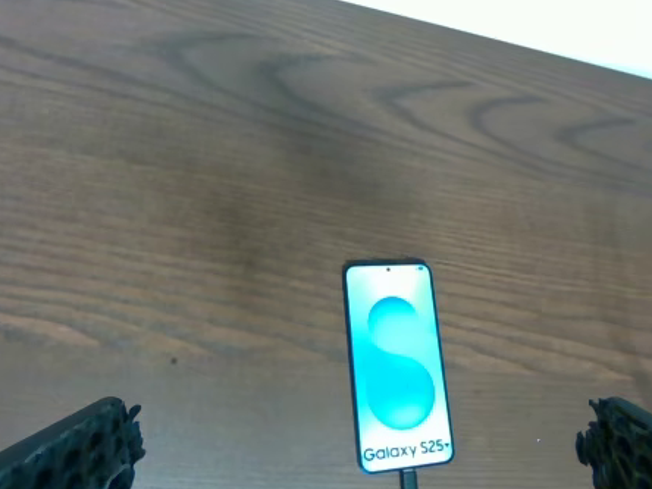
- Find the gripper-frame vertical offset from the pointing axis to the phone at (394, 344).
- down: 15.3 cm
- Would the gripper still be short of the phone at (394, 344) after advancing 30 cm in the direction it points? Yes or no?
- no
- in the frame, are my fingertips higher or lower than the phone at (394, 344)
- lower
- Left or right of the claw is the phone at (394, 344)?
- right
